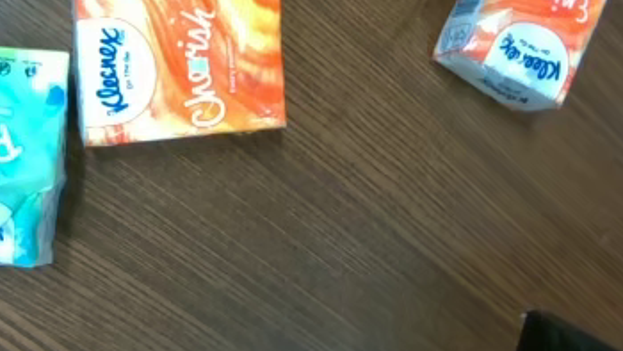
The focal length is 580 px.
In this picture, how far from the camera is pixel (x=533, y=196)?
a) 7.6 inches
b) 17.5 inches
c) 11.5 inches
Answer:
c
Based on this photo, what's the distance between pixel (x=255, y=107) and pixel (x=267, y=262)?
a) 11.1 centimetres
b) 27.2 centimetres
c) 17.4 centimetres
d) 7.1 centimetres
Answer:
d
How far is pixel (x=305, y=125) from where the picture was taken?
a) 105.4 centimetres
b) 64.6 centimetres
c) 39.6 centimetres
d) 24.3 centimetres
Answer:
d
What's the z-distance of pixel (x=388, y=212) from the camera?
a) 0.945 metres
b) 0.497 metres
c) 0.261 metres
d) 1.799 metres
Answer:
c
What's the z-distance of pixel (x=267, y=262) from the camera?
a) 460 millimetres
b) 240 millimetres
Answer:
b
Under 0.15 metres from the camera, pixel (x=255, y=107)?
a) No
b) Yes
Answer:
a
